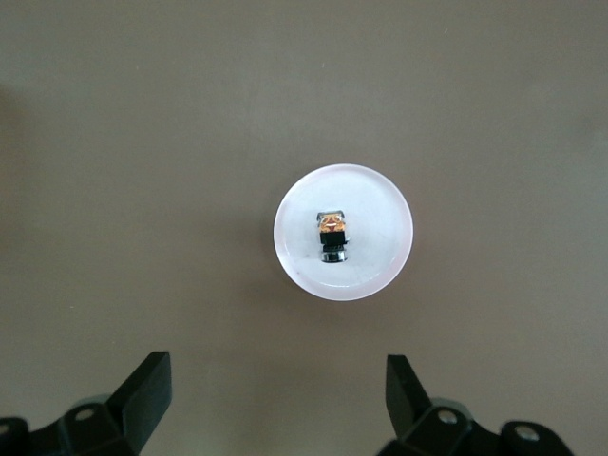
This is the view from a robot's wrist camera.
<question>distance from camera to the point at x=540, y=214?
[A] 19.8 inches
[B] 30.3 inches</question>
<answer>[A]</answer>
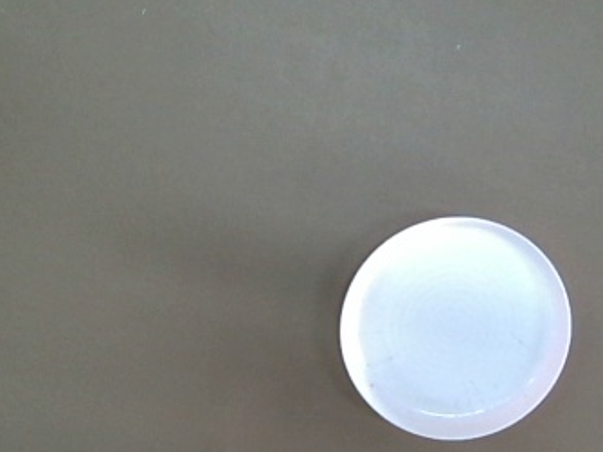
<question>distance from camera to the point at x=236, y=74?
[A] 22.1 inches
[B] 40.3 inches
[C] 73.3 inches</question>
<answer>[A]</answer>
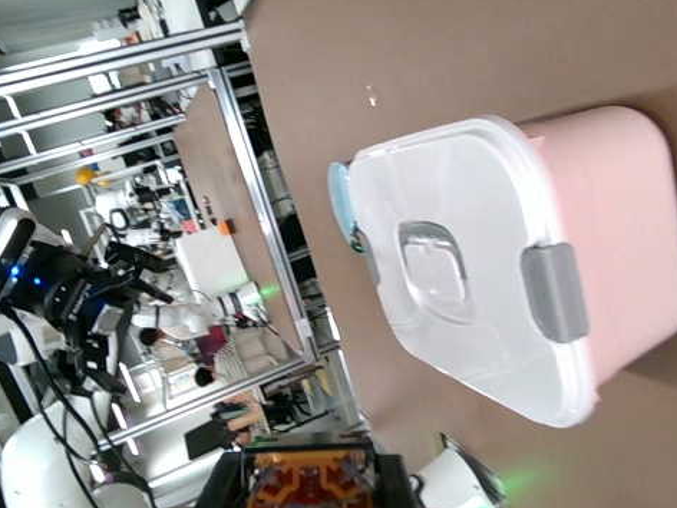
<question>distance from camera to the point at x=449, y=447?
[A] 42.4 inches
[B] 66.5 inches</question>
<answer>[A]</answer>
